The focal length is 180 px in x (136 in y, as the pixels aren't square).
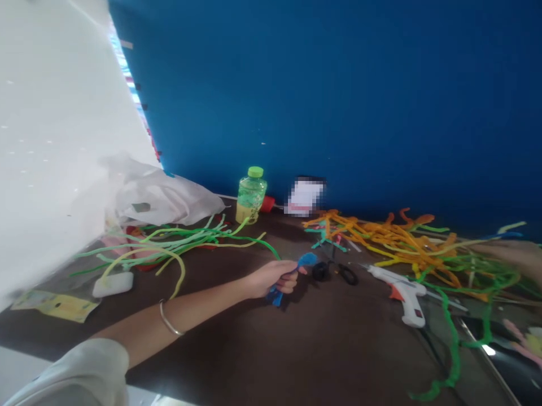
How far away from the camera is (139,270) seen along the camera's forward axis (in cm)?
33.0

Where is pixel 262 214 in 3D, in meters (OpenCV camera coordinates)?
(-0.026, 0.046, 0.545)

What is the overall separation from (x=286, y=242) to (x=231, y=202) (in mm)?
211

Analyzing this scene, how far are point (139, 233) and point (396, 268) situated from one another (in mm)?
639

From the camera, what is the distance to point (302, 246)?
1.508 ft

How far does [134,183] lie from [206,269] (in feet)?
0.888

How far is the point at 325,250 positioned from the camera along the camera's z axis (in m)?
0.455

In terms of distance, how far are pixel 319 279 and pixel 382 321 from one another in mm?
126

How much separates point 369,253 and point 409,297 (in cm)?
13.1

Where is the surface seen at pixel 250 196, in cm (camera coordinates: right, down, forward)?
(-4.6, -1.8, 38.8)

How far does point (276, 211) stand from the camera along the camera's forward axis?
551mm

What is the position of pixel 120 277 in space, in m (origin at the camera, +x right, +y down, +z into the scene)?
(-0.267, 0.176, 0.292)

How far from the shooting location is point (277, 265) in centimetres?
34.8

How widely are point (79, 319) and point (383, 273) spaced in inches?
22.00

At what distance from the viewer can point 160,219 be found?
383 millimetres

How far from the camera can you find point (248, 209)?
425 millimetres

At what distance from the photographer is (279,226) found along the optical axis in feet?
1.674

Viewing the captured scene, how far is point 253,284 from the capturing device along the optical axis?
0.312m
